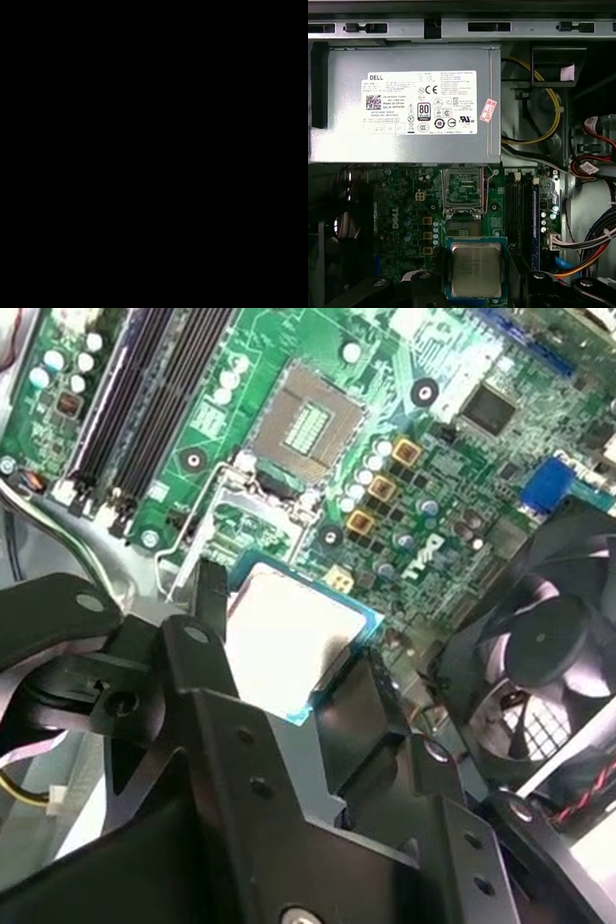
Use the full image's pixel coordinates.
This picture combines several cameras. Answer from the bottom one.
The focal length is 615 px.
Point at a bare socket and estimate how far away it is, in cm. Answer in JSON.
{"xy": [306, 416], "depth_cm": 26.9}
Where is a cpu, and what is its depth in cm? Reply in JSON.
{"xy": [291, 640], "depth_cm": 14.8}
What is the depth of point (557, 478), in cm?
27.6
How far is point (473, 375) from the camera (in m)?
0.26
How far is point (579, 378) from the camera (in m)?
0.26
